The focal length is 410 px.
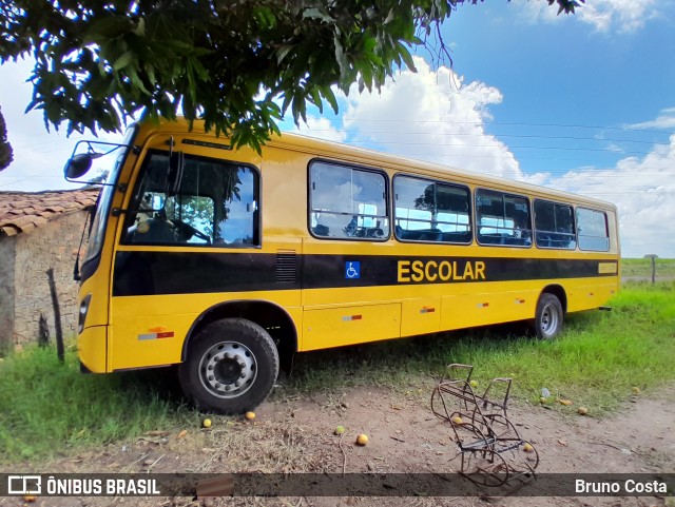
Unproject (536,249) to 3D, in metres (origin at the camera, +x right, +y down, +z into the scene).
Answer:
(3.42, -0.07, 7.00)

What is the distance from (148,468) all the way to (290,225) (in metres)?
2.44

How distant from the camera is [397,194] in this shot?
519cm

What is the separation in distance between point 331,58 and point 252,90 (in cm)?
61

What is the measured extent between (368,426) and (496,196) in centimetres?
431

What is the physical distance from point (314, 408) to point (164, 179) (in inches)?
105

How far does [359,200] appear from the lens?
4855 millimetres

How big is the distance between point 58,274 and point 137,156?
15.5ft

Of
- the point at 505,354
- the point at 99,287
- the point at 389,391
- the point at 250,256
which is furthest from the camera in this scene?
the point at 505,354

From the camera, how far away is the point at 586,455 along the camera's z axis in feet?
11.4

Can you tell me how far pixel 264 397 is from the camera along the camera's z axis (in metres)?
4.00

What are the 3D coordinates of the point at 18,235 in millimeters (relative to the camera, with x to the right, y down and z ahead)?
(-5016, -282, 6391)

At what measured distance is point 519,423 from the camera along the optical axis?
13.2ft

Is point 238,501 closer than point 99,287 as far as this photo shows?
Yes

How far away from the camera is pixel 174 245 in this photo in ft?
12.0

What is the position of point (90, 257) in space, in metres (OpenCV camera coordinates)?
(-2.27, 0.04, 3.73)

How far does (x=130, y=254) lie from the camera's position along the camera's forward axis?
345 centimetres

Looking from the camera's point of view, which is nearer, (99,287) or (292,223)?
(99,287)

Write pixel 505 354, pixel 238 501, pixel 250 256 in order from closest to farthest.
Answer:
1. pixel 238 501
2. pixel 250 256
3. pixel 505 354

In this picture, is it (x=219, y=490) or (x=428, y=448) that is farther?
(x=428, y=448)

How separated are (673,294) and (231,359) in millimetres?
13618

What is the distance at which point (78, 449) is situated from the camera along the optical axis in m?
3.17

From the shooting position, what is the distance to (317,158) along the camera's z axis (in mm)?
4527
